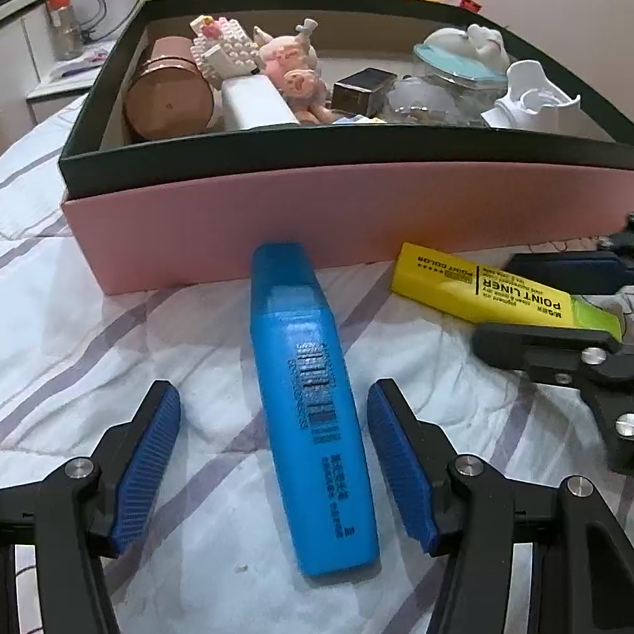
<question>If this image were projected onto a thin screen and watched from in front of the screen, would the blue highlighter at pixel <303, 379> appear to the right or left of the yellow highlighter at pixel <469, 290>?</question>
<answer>left</answer>
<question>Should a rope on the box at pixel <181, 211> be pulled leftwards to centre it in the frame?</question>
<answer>no</answer>
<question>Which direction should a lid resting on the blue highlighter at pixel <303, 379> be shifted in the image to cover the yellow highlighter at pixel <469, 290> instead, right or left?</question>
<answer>right</answer>
